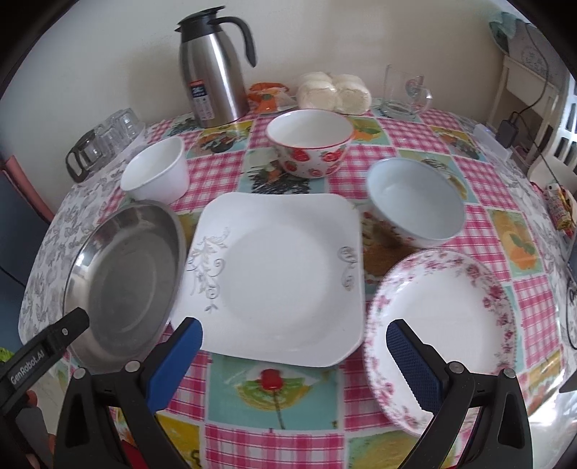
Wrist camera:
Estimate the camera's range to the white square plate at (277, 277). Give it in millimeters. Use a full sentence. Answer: Relative to the camera, the white square plate at (277, 277) sits at a depth of 210 mm.
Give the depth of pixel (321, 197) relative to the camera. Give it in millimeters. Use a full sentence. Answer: From where the picture was taken, pixel (321, 197) is about 227 mm away.
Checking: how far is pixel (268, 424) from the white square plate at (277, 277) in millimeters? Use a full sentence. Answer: Going straight from pixel (268, 424) to the white square plate at (277, 277) covers 137 mm.
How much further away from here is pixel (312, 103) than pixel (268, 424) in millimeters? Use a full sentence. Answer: The depth gap between pixel (268, 424) and the farther pixel (312, 103) is 207 mm.
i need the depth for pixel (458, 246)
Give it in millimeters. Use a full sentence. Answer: From where the picture was taken, pixel (458, 246) is about 217 mm away.
